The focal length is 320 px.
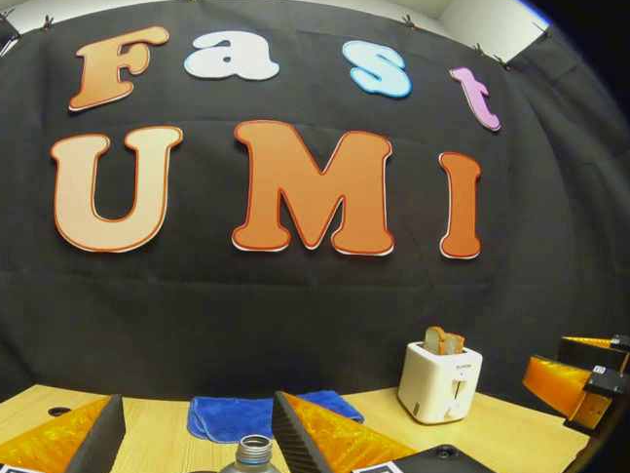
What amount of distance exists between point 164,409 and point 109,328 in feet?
0.731

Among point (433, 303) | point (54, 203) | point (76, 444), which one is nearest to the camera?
point (76, 444)

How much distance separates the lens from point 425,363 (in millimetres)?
573

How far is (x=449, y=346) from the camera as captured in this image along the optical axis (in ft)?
1.991

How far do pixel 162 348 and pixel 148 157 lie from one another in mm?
444

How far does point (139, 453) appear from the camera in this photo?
0.305 metres

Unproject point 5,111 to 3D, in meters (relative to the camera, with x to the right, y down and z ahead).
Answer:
(-0.695, -0.402, 0.423)

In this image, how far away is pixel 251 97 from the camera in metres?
0.637

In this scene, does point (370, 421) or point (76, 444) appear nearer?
point (76, 444)

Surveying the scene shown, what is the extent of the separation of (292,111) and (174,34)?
15.13 inches

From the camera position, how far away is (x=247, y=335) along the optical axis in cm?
59.4

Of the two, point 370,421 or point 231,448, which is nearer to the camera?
point 231,448

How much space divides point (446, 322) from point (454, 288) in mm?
97

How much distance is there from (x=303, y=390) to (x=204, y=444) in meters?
0.300

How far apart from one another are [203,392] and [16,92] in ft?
3.195

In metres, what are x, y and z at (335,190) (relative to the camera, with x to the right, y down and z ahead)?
(0.049, -0.111, 0.674)

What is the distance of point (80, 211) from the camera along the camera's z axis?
47.6 cm

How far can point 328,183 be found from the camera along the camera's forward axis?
2.197ft

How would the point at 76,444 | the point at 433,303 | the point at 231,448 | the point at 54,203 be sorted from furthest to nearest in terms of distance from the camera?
the point at 433,303 → the point at 54,203 → the point at 231,448 → the point at 76,444

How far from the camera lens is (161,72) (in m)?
0.565

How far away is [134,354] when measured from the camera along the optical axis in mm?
498

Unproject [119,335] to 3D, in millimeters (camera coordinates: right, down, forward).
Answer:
(-371, 221, 490)
